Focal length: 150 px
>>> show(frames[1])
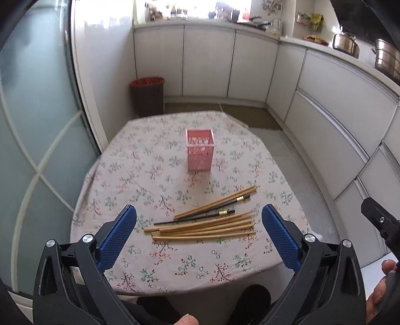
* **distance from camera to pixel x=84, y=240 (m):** 0.06
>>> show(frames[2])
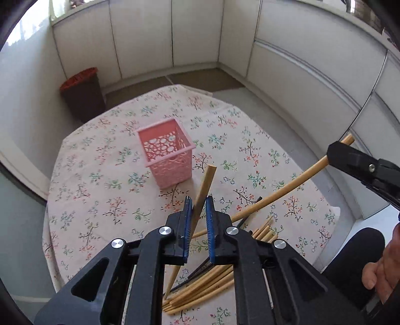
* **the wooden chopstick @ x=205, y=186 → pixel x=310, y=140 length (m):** 0.84
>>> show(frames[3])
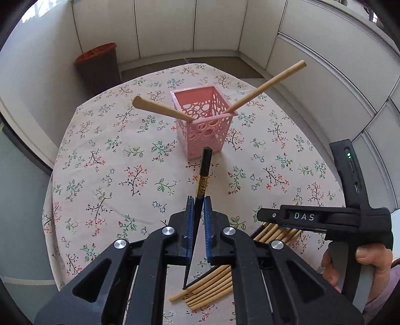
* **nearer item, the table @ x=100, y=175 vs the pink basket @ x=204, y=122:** pink basket
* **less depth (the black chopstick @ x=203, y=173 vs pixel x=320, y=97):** black chopstick @ x=203, y=173
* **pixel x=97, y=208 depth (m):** 0.22
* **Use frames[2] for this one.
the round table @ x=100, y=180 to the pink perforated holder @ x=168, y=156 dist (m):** 0.20
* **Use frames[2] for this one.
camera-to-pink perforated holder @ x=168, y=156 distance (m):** 0.21
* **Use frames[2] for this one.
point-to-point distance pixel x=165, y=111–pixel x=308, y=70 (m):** 0.69
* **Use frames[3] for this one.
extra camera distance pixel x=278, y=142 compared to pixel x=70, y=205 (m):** 0.10
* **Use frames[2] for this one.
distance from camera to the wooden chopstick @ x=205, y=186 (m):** 0.12
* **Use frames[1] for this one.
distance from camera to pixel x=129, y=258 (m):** 0.27
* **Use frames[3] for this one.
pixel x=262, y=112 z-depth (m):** 0.36
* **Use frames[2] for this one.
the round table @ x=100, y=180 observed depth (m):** 0.29
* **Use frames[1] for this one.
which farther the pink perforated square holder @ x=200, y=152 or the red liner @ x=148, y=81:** red liner
